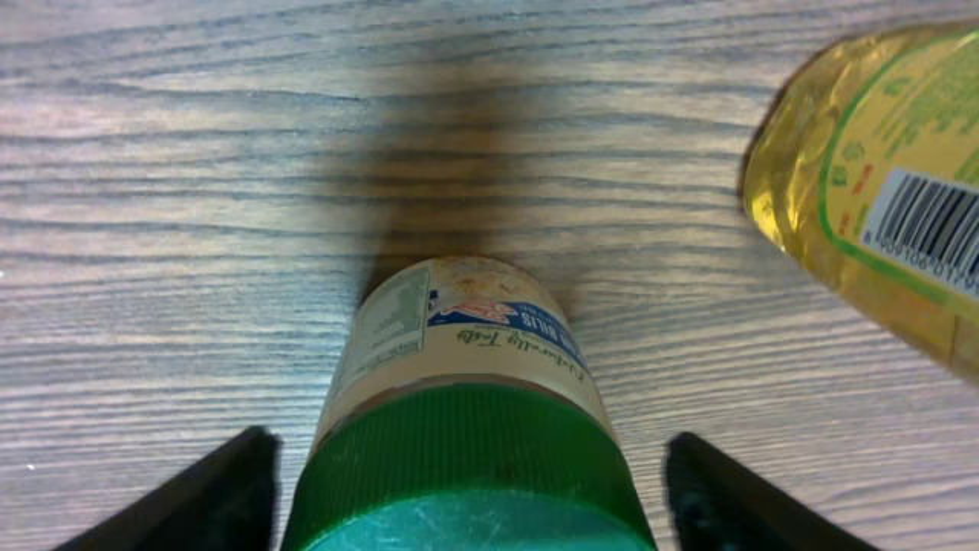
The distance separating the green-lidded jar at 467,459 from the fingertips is 2.9 cm.
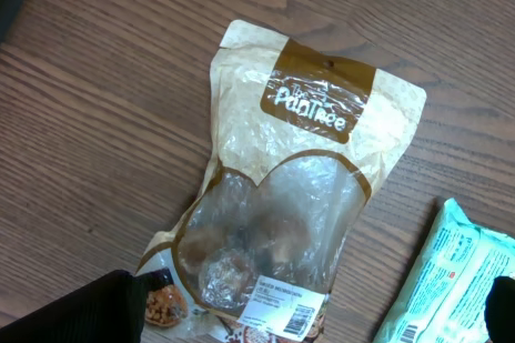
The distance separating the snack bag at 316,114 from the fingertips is 17.2 cm.
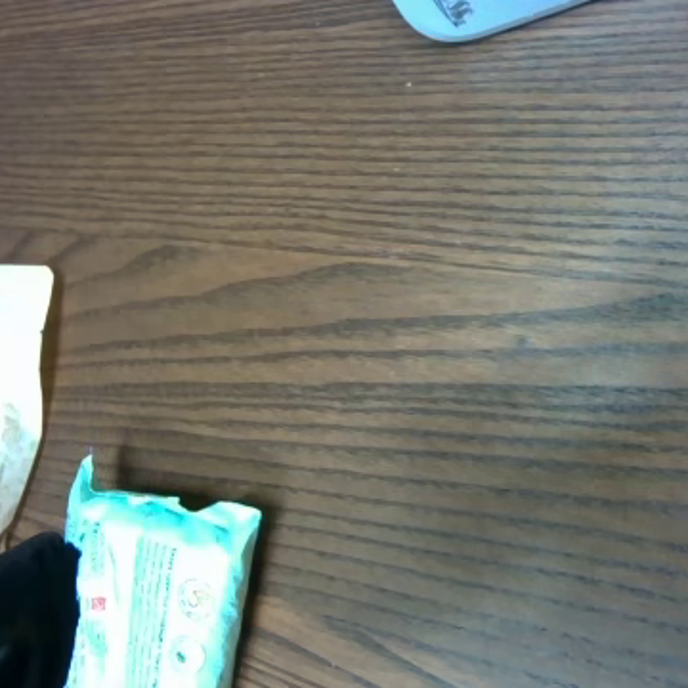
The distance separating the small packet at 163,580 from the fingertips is 14.1 cm.
